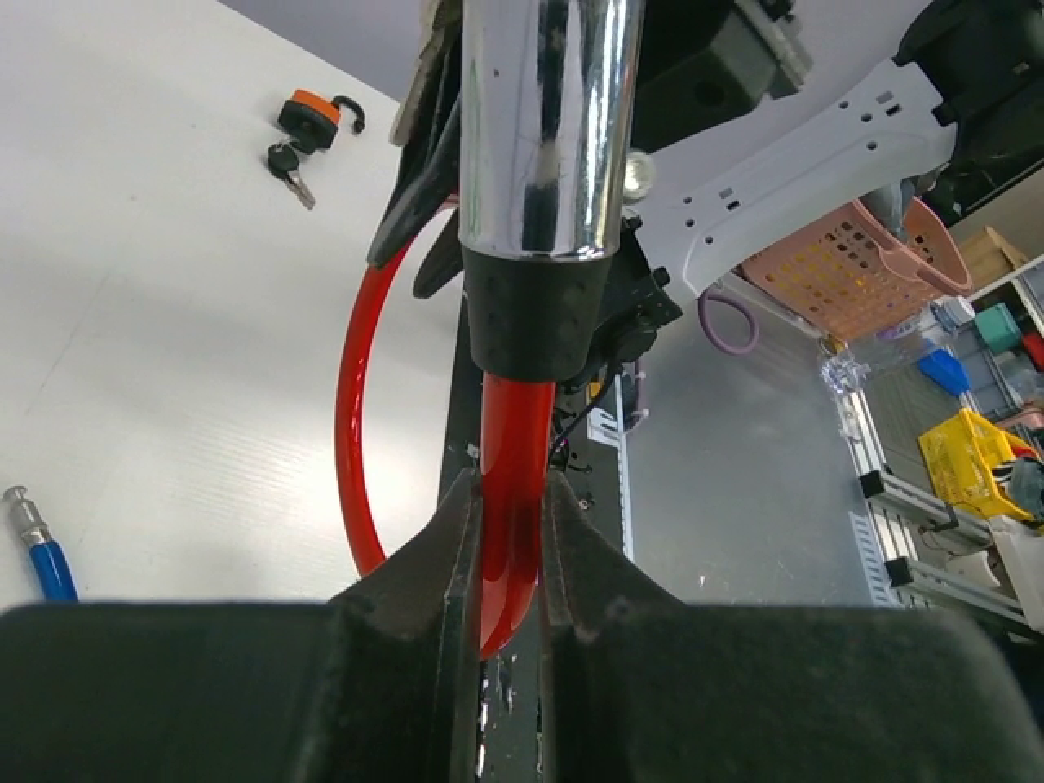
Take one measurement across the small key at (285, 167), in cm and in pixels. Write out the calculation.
Actual size ≈ 5.4 cm
Edge pixels: (274, 144), (305, 207)
Size in the image = sqrt((305 - 274)^2 + (207 - 144)^2) = 70 px
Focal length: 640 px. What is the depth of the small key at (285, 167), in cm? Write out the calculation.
Distance = focal length * actual size / size in the image = 640 * 5.4 / 70 = 49.4 cm
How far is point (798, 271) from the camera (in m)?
0.845
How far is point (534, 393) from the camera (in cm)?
10.7
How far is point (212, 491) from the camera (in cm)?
36.3
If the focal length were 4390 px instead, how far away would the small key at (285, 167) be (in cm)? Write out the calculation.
Distance = focal length * actual size / size in the image = 4390 * 5.4 / 70 = 338.7 cm
